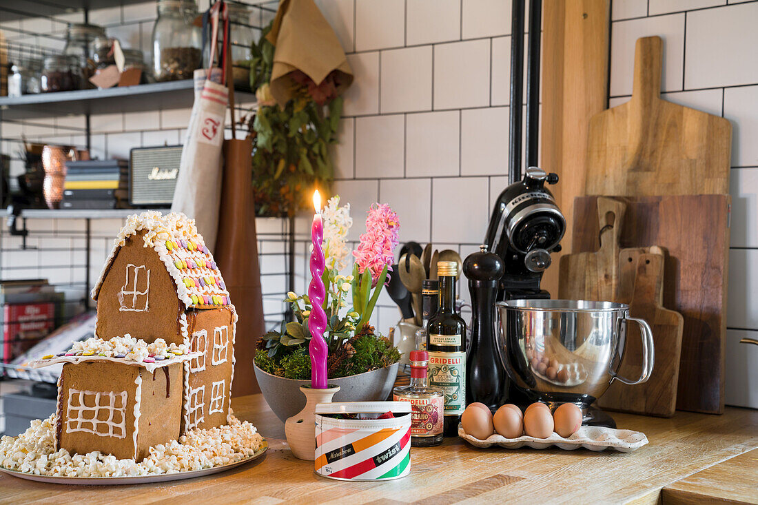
Q1. Nearer to camera: the ceramic egg tray at 571,443, or the point at 539,246?
A) the ceramic egg tray at 571,443
B) the point at 539,246
A1. A)

Q2. How much distance separates the camera from the olive oil bottle at 448,349?
A) 1.54 metres
B) 0.72 metres
C) 0.34 metres
A2. A)

Q3. is the pink twisted candle at 317,303 nearer to camera compared to the point at 746,295
A) No
B) Yes
A3. B)

Q4. From the camera's viewpoint, is the point at 180,292 closer in than the black pepper grinder at 484,331?
A) No
B) Yes
A4. B)

